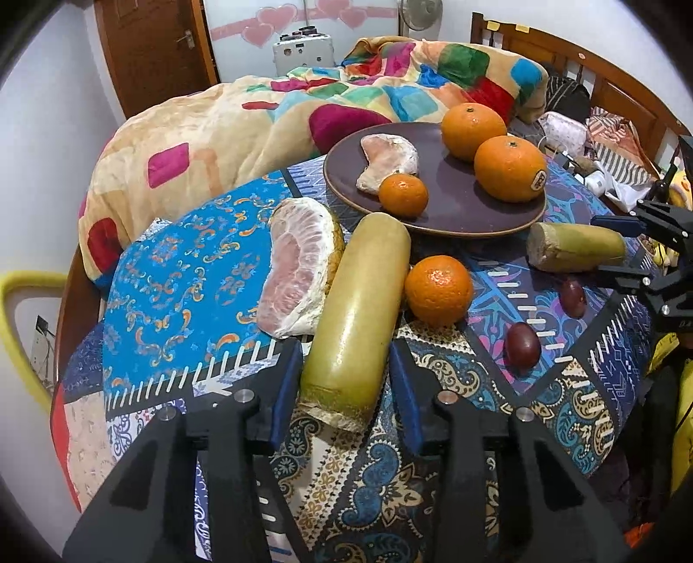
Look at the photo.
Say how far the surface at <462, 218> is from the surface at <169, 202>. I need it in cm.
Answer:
Estimated: 42.9 centimetres.
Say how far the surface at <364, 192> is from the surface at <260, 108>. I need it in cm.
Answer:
Estimated: 42.1 centimetres.
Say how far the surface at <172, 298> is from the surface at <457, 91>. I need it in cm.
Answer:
Estimated: 67.9 centimetres.
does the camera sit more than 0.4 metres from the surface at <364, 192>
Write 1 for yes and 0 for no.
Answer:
0
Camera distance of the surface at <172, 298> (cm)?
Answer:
Approximately 16.4 centimetres.
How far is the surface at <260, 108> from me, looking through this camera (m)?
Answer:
Roughly 0.439 metres from the viewpoint.
